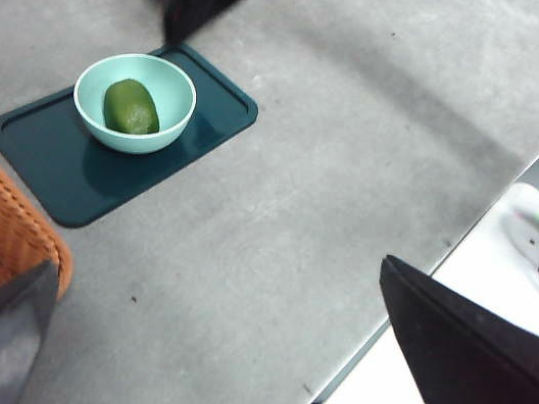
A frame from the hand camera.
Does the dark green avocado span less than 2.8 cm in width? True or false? false
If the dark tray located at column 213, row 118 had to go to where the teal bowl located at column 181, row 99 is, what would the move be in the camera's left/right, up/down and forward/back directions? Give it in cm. left: 3.5 cm, up: 1.7 cm, back: 4.1 cm
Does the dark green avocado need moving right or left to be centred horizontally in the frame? right
